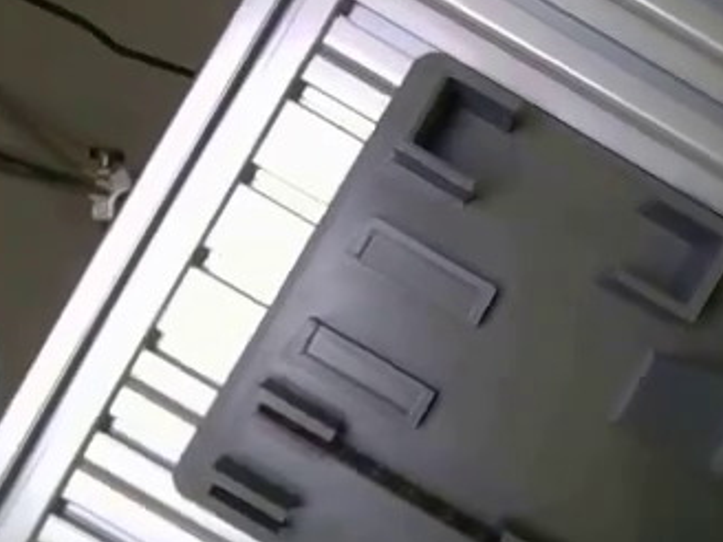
600 millimeters — is pixel 594,446 closer than that to the camera? Reply YES or NO.
YES

does the camera sit more than 800 millimeters from the tray at pixel 384,472
Reply YES or NO.
NO

For this image, determine the depth of pixel 400,296. I need it in millimetres. Number only.
347

Estimate how far from the lens pixel 283,155 is. I need it in millimetres. Number only.
363

